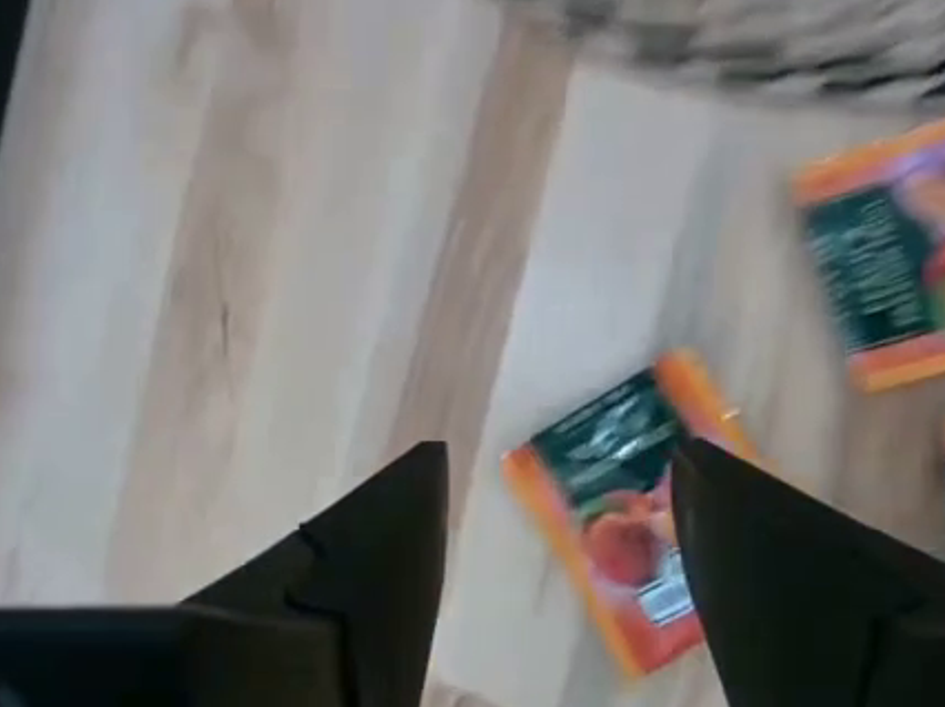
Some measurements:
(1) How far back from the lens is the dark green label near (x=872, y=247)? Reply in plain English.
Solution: The z-distance from the camera to the dark green label near (x=872, y=247) is 19.3 cm.
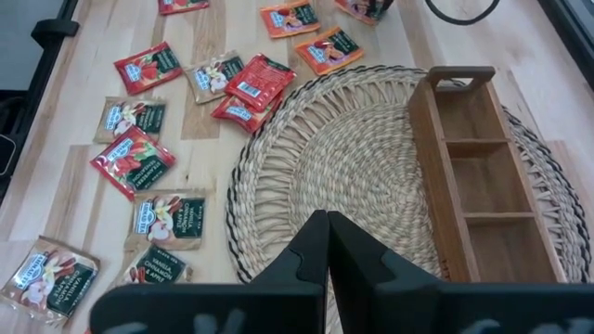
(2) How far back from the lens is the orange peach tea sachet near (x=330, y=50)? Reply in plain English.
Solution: The z-distance from the camera to the orange peach tea sachet near (x=330, y=50) is 41.9 cm.
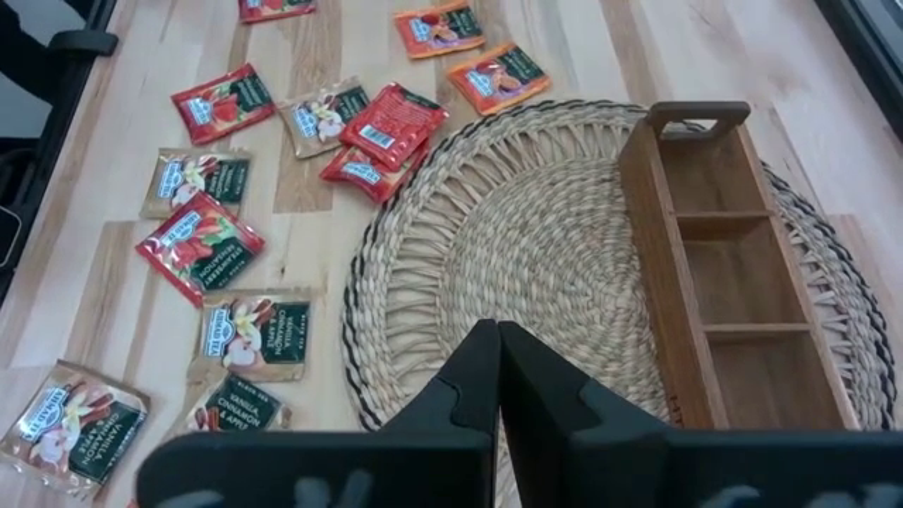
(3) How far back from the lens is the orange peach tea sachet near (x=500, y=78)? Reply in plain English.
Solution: The z-distance from the camera to the orange peach tea sachet near (x=500, y=78) is 42.0 cm.
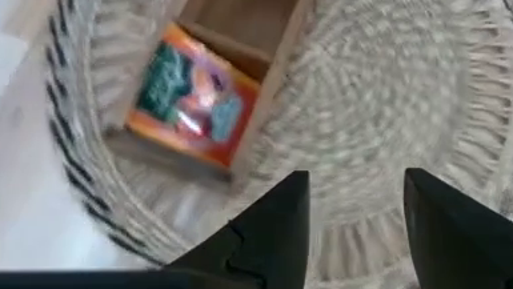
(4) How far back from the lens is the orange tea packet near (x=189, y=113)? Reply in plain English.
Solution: The z-distance from the camera to the orange tea packet near (x=189, y=113) is 25.5 cm.
